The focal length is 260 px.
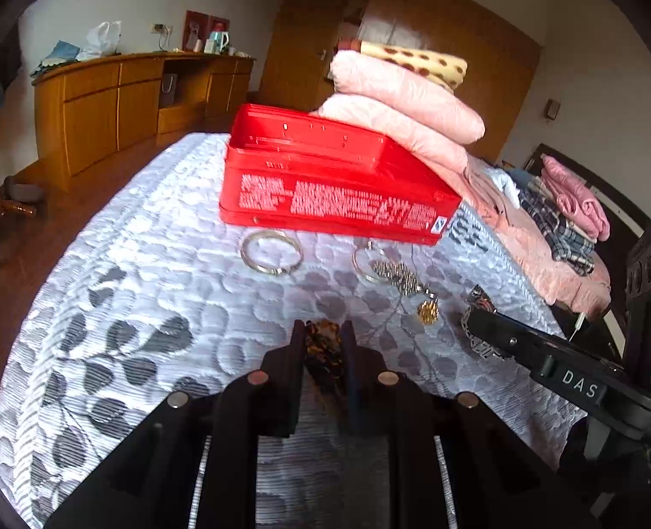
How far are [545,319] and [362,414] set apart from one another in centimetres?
34.7

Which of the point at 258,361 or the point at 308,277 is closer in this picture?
the point at 258,361

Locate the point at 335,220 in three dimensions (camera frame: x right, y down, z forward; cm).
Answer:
(1.0, -4.0, 23.8)

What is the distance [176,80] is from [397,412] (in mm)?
2146

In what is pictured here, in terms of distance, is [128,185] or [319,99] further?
[319,99]

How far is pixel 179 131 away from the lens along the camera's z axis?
156.6 centimetres

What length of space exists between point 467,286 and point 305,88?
3.982 m

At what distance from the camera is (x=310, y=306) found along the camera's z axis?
17.7cm

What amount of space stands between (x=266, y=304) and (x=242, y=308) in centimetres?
1.7

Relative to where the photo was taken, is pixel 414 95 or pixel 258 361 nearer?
pixel 258 361

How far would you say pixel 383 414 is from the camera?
7.2 cm

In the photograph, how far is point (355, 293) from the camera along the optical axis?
20.0cm

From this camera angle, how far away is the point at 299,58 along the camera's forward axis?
2958 mm

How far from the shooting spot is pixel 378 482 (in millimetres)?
98

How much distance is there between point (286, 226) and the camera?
23.1cm

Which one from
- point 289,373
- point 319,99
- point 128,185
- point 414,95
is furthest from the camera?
point 319,99

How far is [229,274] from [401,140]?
3.116 ft

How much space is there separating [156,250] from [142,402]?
11.5cm

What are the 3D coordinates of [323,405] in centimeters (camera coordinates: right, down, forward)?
(-0.1, 7.5, 12.6)

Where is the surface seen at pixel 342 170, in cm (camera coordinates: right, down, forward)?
(1.4, -7.6, 20.2)

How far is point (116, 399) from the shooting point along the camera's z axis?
0.088m

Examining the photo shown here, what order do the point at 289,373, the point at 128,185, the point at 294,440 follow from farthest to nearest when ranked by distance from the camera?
the point at 128,185
the point at 294,440
the point at 289,373

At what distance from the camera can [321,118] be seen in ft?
1.219
